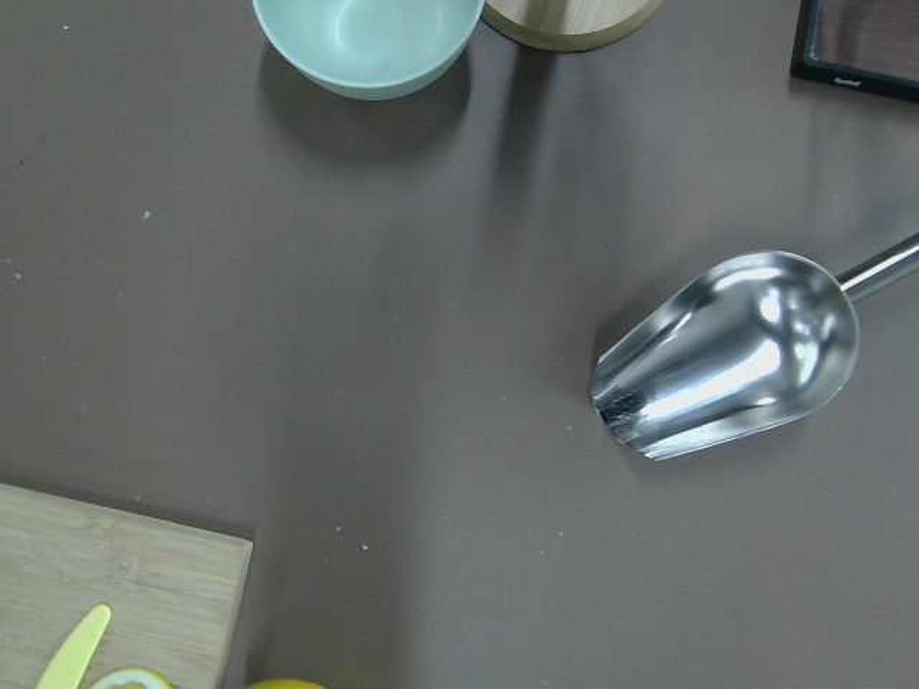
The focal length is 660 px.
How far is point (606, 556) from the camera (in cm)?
40.0
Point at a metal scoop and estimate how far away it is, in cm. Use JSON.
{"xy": [751, 348], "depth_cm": 38.3}
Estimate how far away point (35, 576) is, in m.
0.384
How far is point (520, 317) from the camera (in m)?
0.414
